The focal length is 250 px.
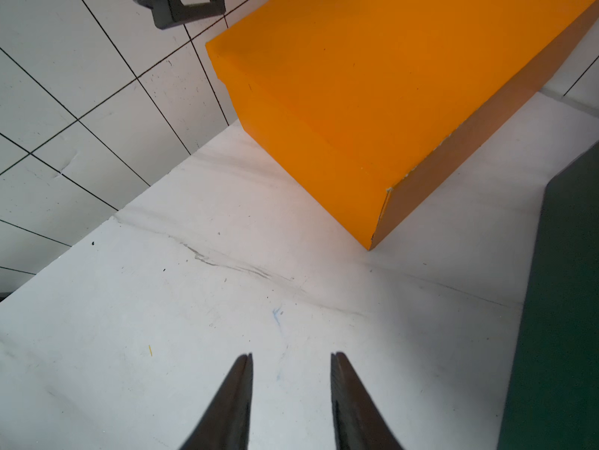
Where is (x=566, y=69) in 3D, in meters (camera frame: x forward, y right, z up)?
(0.317, 0.326, 0.177)

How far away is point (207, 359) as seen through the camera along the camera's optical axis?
24.2cm

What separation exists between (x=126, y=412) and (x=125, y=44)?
1.159 ft

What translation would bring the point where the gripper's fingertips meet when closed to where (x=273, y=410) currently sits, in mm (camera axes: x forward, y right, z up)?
(123, -21, -100)

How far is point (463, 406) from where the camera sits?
0.682ft

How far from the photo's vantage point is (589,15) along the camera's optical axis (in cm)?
23.9

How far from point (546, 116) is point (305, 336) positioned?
38.7 centimetres

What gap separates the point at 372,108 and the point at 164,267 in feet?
0.877

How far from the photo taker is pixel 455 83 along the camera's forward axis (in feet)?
0.657

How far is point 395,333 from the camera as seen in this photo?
9.24 inches

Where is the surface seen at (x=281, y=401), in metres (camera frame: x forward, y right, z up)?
(0.221, -0.016, -0.145)

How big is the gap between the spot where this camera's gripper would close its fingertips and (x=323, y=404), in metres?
0.155

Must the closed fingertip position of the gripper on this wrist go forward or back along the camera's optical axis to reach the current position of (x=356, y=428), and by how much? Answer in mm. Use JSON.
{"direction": "back", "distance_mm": 34}

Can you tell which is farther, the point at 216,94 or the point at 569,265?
the point at 216,94

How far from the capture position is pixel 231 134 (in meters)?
0.371

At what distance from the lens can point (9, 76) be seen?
0.225m

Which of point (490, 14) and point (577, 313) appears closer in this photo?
point (577, 313)

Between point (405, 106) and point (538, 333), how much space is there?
0.645ft

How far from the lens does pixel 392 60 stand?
220 mm

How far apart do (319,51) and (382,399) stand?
0.969 feet

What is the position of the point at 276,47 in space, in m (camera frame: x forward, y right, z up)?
(0.249, -0.024, 0.164)

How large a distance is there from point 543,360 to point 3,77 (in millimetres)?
504

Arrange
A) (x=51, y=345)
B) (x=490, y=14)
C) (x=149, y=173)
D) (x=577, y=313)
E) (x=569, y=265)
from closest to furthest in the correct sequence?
(x=577, y=313) < (x=569, y=265) < (x=490, y=14) < (x=51, y=345) < (x=149, y=173)

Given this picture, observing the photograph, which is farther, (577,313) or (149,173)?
(149,173)

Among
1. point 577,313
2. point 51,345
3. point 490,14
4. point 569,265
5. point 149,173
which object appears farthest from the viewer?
point 149,173

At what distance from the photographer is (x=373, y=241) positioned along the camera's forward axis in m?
0.249

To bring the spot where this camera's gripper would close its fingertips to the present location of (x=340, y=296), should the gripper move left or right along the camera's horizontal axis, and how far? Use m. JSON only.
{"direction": "right", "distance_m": 0.043}
